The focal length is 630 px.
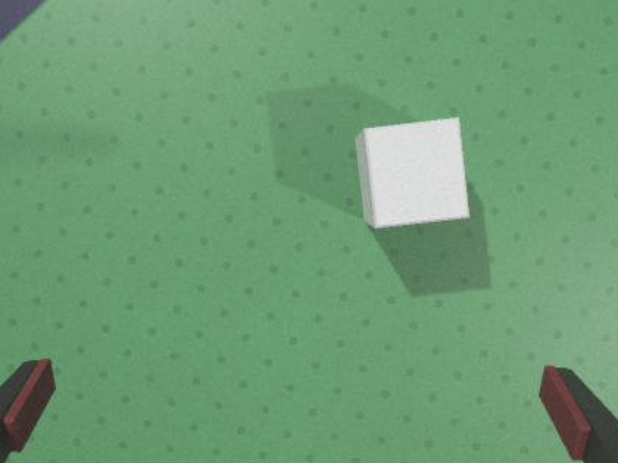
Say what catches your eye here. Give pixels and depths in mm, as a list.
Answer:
- block (412, 174): 210 mm

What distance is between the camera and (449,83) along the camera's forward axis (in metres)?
0.251

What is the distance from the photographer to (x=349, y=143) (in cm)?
25.3

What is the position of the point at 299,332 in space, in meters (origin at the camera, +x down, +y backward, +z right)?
(0.042, -0.259, -0.004)

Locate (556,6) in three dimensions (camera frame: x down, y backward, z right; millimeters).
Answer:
(-89, -249, 98)

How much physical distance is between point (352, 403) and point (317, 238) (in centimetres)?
7.0

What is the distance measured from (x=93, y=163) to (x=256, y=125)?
6.9cm

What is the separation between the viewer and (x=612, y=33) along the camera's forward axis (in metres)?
0.249

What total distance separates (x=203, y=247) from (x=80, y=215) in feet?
0.172

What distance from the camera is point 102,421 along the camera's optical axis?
26.2 centimetres

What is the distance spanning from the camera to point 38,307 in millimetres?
258

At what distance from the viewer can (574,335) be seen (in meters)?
0.259

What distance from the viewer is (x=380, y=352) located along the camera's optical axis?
25.9 cm

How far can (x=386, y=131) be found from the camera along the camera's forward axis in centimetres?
20.9
